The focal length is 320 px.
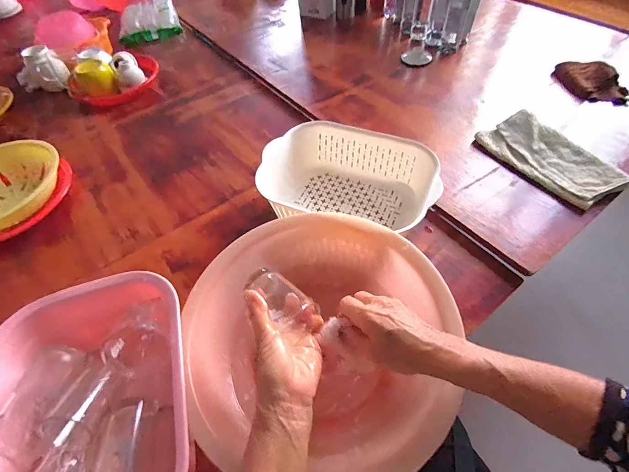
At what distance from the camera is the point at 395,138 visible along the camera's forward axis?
573 mm

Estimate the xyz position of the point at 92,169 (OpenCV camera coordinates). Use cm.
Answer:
(-51.9, -15.5, 73.6)

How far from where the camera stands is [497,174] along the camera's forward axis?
607 mm

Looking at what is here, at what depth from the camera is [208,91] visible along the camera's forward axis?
89.1 centimetres

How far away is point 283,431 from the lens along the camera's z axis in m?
0.275

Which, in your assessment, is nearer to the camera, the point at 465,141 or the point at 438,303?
the point at 438,303

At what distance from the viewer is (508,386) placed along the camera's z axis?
0.273 meters

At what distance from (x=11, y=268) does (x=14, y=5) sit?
1.531 meters

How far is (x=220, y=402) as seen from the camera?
36.8cm

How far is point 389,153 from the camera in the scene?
592mm

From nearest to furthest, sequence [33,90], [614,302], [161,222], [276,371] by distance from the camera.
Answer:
[276,371], [161,222], [33,90], [614,302]

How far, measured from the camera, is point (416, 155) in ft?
1.861

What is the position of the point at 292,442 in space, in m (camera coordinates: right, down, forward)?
(-0.019, 0.179, 0.273)

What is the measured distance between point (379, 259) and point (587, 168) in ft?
1.450

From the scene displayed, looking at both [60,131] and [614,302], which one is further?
[614,302]

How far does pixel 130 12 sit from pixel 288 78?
0.721 metres

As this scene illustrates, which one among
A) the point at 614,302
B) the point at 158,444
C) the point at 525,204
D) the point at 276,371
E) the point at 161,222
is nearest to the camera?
the point at 276,371

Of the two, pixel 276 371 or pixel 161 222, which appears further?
pixel 161 222

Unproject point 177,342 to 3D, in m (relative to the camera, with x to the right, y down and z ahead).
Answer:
(-0.162, 0.126, 0.373)

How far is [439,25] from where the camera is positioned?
2.847 feet

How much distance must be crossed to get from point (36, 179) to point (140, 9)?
2.616 feet

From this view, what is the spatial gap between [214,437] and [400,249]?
0.307 meters

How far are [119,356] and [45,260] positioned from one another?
1.150 ft
